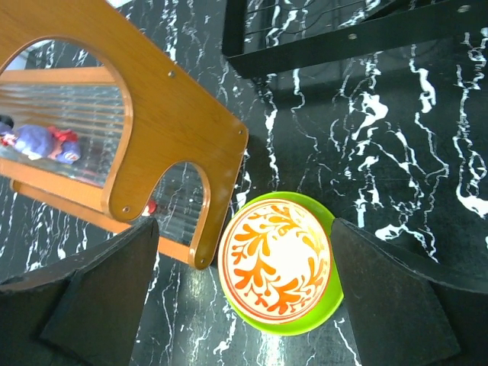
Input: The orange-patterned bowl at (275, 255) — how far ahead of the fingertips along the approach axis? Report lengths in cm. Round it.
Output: Approx. 7 cm.
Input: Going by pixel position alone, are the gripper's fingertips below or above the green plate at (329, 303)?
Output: In the photo, the gripper's fingertips are above the green plate at (329, 303).
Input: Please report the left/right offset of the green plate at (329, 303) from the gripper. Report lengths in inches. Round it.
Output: About 3 in right.
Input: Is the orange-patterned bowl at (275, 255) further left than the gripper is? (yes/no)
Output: no
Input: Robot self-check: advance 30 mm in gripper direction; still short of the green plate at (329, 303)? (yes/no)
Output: no
